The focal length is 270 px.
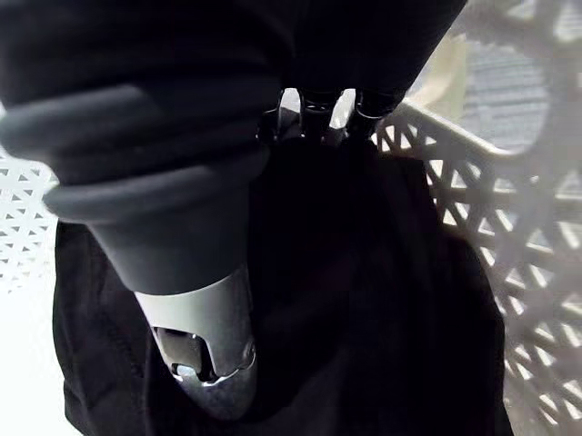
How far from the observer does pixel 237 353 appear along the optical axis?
0.072 m

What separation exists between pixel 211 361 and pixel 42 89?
64 millimetres

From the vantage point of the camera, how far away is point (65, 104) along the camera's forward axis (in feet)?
0.143

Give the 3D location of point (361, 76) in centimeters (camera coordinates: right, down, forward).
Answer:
(2.3, -4.4, 8.0)

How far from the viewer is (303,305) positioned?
9.9cm

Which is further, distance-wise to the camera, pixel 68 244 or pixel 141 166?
pixel 68 244

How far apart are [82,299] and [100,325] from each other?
1.6 centimetres

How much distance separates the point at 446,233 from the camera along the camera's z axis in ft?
0.385

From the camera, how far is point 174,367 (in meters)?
0.069

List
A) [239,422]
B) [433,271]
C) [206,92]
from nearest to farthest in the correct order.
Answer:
[206,92] → [239,422] → [433,271]

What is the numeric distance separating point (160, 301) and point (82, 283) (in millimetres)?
79

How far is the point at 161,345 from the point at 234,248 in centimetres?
3.0

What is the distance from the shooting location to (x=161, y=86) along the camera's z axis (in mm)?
44

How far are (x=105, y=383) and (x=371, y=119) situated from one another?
5.43 inches

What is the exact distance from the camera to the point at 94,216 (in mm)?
52

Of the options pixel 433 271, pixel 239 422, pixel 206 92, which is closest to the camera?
pixel 206 92

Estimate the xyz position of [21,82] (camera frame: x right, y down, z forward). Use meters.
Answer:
(-0.040, -0.023, 0.042)

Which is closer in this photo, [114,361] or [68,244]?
[114,361]

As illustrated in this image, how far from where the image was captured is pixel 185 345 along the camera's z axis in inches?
2.57

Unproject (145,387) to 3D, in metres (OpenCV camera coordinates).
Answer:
(-0.039, 0.045, 0.077)

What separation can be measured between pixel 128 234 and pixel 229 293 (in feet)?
0.081

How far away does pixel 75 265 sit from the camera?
0.120m

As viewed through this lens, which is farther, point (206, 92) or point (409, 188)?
point (409, 188)
